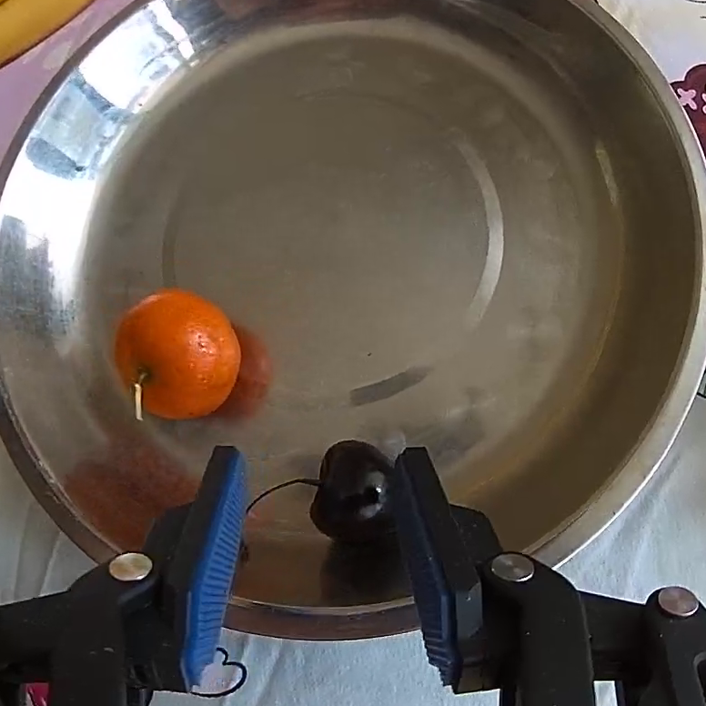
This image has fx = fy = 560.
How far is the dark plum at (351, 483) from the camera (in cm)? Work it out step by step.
True size ≈ 2.8 cm
Opposite edges: (350, 439), (353, 544)
Size in pixels = √((353 - 350)² + (544 - 439)²) = 105 px
Distance from the camera = focal length · true size / size in pixels = 560 · 2.8 / 105 = 14.9 cm
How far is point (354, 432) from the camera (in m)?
0.161
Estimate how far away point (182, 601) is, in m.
0.072
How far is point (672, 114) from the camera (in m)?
0.135
